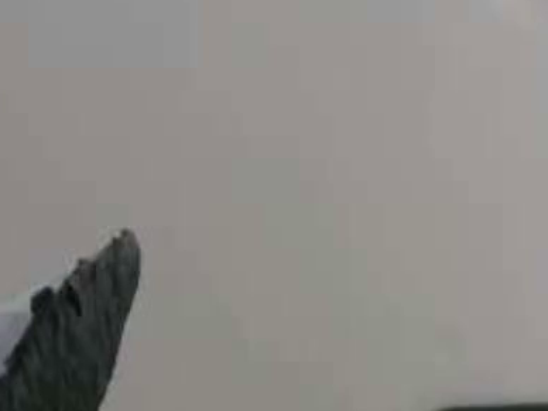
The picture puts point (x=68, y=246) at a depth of 5.7 ft.
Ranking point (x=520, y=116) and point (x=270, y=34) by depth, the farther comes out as point (x=520, y=116).
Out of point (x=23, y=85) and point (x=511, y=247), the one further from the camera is point (x=511, y=247).
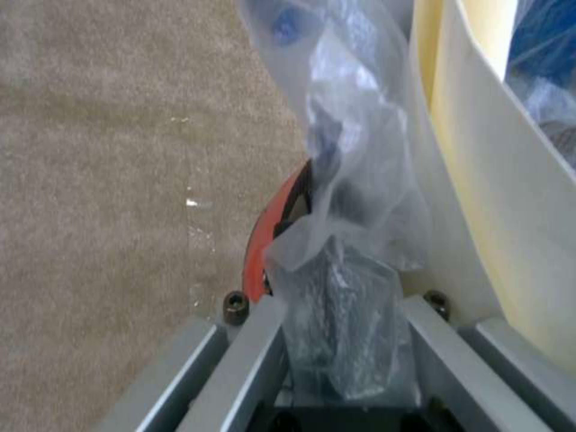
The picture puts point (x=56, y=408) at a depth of 1.1 ft.
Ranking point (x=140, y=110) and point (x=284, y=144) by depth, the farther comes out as point (x=284, y=144).
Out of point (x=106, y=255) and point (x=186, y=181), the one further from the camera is point (x=186, y=181).
